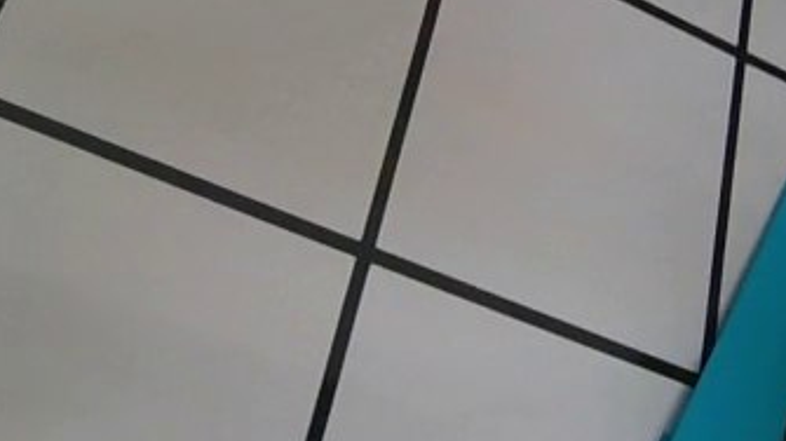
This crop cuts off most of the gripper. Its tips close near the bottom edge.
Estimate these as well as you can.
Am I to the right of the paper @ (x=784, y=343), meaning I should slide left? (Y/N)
N
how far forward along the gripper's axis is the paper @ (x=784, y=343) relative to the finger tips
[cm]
13 centimetres
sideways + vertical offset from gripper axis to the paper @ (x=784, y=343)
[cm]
right: 12 centimetres, down: 10 centimetres
